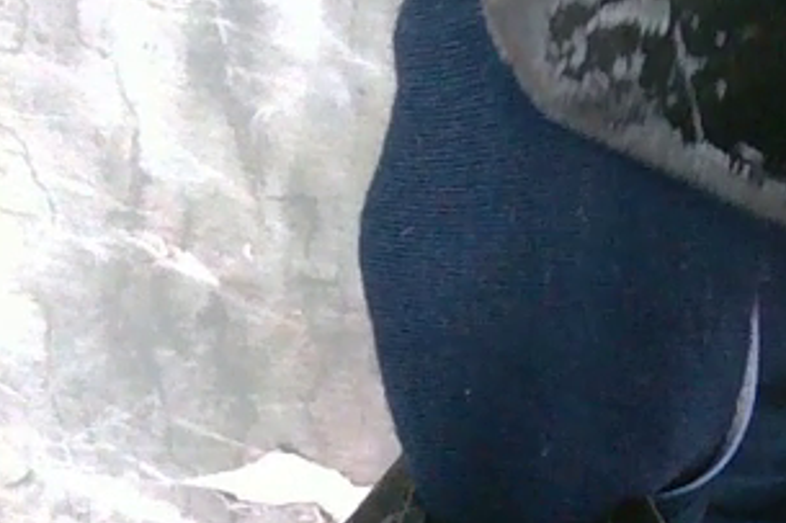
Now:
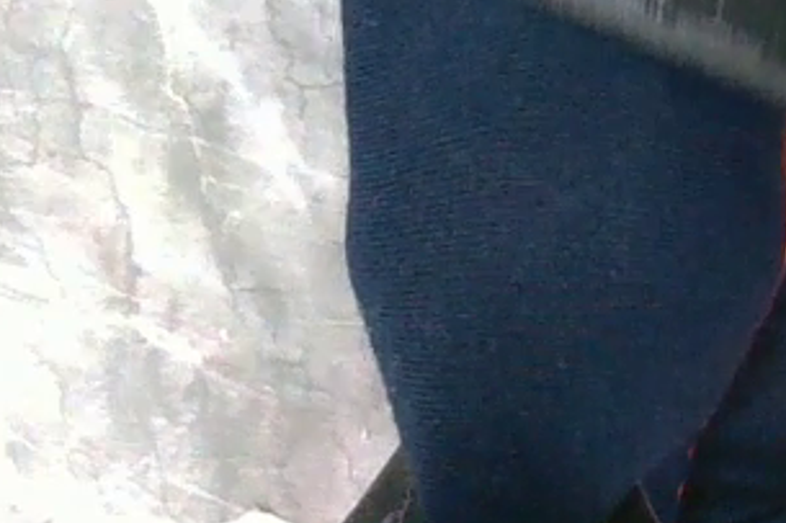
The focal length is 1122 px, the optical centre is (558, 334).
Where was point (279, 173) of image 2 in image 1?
[319, 62]
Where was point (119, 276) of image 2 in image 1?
[123, 186]
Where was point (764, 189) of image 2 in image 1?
moved
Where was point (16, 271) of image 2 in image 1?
out of view
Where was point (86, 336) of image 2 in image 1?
[80, 257]
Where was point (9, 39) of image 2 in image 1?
out of view
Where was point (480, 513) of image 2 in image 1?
on the gripper
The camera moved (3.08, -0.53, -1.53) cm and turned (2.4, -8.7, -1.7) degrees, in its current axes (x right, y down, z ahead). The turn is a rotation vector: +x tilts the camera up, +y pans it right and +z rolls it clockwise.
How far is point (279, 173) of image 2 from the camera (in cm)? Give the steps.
Same point in image 1: (319, 62)
Lens distortion: small
With the camera's turn undone = (319, 62) rotated by (-2.4, 8.7, 1.7) degrees = (501, 112)
Disparity in x = 501 - 279 = 222 px
Pixels from centre = 501 - 558 = -57 px
Depth = (focal length * move right - pixels from centre * move ahead) / disparity = (1122 * 3.08 - (-57) * (-1.53)) / 222 = (3455.76 - 87.21) / 222 = 3368.55 / 222 = 15.2 cm
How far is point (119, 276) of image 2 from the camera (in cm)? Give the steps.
Same point in image 1: (123, 186)
Lens distortion: small
With the camera's turn undone = (123, 186) rotated by (-2.4, 8.7, 1.7) degrees = (315, 229)
Disparity in x = 315 - 119 = 196 px
Pixels from centre = 315 - 558 = -243 px
Depth = (focal length * move right - pixels from centre * move ahead) / disparity = (1122 * 3.08 - (-243) * (-1.53)) / 196 = (3455.76 - 371.79) / 196 = 3083.97 / 196 = 15.7 cm
